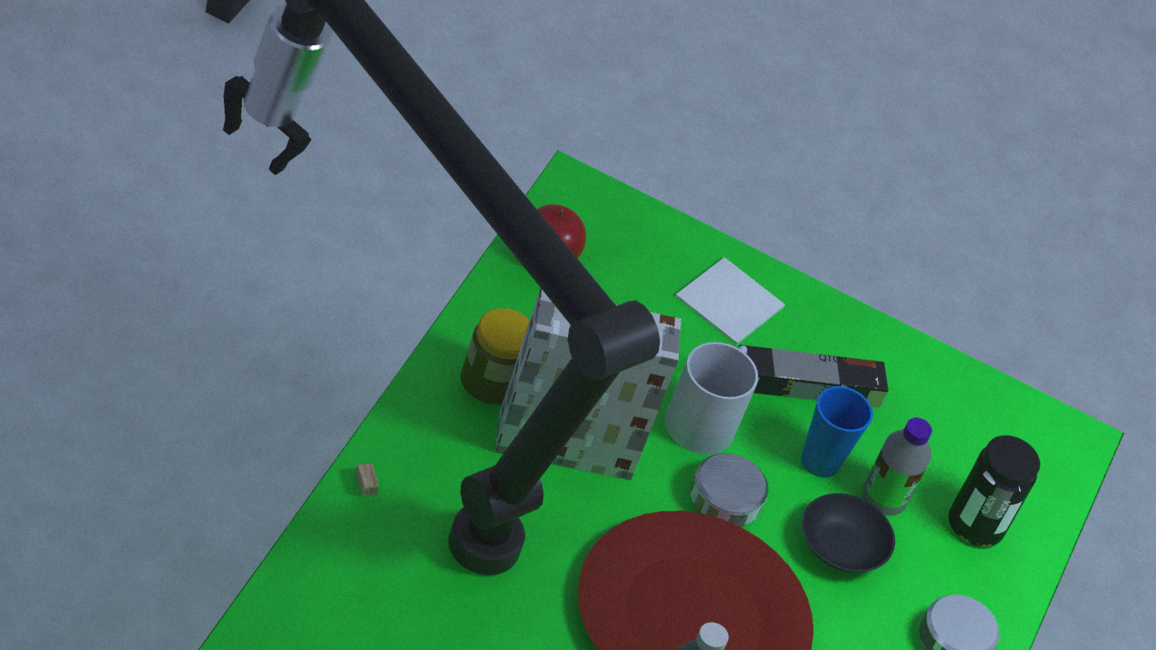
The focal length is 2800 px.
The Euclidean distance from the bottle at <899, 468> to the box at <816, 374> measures 0.6ft.
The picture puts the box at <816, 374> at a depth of 10.8ft.
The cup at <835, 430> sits 10.4ft from the camera.
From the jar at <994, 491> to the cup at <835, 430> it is 0.6ft.
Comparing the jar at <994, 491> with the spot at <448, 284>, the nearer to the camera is the jar at <994, 491>.
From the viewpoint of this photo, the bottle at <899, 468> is 10.4ft away.
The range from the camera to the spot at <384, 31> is 9.7ft.
